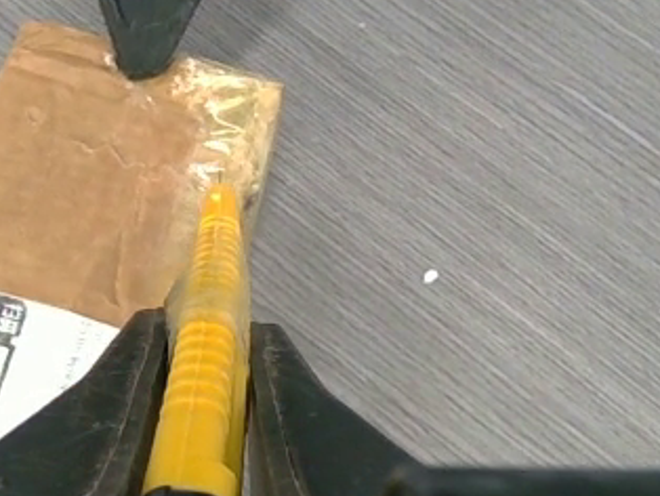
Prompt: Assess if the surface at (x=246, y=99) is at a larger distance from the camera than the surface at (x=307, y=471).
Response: Yes.

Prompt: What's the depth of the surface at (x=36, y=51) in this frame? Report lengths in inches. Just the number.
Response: 8

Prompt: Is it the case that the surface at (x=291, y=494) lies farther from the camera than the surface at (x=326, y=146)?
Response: No.

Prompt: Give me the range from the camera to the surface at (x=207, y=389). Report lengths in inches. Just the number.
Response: 4

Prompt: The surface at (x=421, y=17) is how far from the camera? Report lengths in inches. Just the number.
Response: 12

